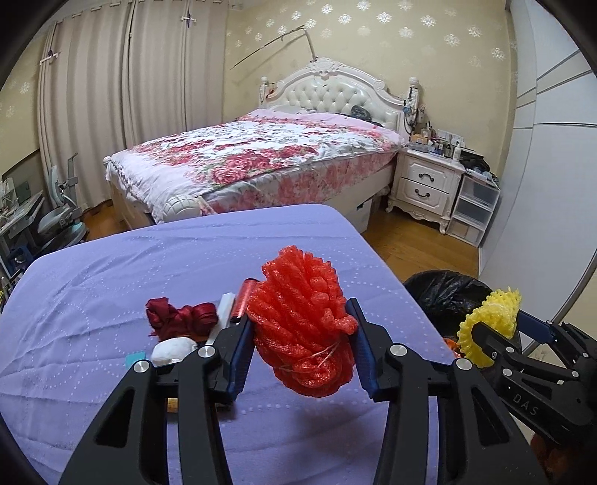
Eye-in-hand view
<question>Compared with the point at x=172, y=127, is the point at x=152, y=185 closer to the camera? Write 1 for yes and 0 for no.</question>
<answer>1</answer>
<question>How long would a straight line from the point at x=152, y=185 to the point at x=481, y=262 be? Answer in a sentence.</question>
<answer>The 3D distance between the point at x=152, y=185 and the point at x=481, y=262 comes to 1.91 m.</answer>
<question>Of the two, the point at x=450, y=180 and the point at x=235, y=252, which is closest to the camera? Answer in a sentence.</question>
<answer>Depth-wise, of the point at x=450, y=180 and the point at x=235, y=252, the nearer is the point at x=235, y=252.</answer>
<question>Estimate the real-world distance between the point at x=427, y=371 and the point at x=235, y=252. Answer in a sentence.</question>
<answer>The direct distance between the point at x=427, y=371 and the point at x=235, y=252 works out to 0.28 m.</answer>
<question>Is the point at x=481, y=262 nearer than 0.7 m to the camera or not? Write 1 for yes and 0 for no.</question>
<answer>0</answer>
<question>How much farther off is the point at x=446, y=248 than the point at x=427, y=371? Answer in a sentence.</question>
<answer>Depth-wise, the point at x=446, y=248 exceeds the point at x=427, y=371 by 1.38 m.</answer>
